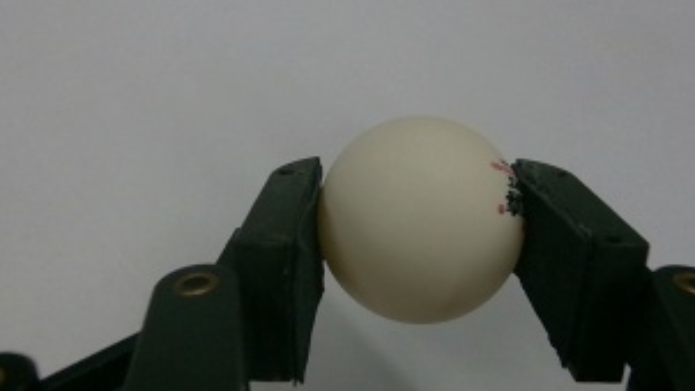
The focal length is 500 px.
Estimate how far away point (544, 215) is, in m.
0.08
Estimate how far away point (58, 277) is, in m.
0.14
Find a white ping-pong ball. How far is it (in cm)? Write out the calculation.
Pixel: (419, 198)
Edge pixels: (419, 118), (419, 320)
Size in pixels = 320 − 118 = 202 px
Real size ≈ 3.6 cm
Distance from the camera = focal length × real size ÷ size in pixels = 500 × 3.6 ÷ 202 = 8.9 cm
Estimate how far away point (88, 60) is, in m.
0.18
